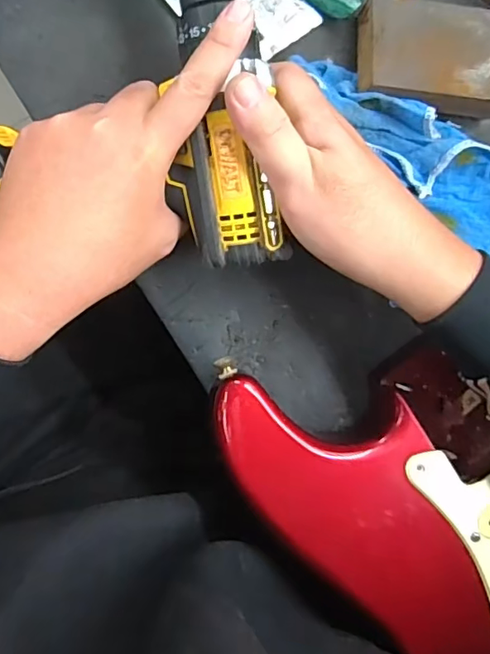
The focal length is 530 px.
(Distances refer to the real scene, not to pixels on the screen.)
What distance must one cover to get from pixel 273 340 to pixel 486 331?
0.136 metres

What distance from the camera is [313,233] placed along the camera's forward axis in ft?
0.912

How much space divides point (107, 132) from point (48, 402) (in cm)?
29.3

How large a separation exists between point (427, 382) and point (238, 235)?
0.533 ft

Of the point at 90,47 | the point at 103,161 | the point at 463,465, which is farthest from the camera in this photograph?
the point at 463,465

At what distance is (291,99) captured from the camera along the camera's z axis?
285 millimetres

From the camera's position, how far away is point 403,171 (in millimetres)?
353

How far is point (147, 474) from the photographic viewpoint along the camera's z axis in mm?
432

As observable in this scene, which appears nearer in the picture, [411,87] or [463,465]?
[411,87]

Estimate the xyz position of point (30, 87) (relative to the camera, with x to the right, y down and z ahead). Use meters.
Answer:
(-0.147, -0.164, 0.331)

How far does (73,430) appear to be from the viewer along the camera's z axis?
1.584ft

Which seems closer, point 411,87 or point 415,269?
point 415,269

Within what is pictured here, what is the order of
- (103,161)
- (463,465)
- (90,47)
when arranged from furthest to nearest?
(463,465)
(90,47)
(103,161)

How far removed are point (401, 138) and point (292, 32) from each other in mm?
107

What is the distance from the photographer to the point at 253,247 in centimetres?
30.0

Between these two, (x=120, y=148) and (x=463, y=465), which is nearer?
(x=120, y=148)

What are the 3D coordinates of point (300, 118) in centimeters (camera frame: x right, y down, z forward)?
(3.0, -11.7, 28.1)

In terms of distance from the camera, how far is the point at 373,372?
0.383 metres

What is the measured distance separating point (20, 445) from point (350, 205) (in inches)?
13.60

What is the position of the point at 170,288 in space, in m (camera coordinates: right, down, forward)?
(-0.051, -0.030, 0.357)

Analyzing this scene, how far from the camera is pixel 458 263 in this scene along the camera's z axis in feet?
0.916

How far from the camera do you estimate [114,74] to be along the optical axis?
0.338 metres

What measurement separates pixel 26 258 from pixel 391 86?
0.832 ft
